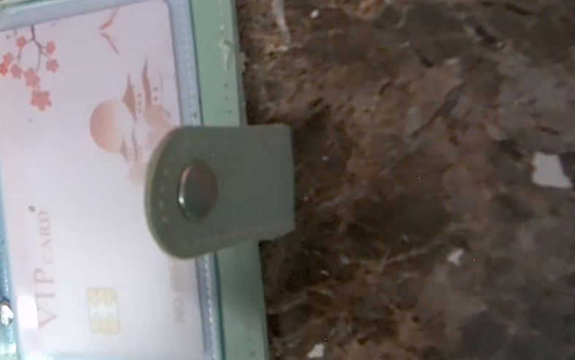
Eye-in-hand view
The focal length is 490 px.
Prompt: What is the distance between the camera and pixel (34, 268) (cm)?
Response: 12.7

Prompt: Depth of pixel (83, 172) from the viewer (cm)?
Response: 12.3

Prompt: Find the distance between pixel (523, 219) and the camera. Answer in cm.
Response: 12.5

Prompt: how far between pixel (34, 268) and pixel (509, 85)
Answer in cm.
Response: 12.2

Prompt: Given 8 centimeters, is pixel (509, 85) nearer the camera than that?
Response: no

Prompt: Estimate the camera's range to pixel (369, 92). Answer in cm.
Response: 12.4

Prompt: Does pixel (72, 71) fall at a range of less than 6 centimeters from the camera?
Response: no

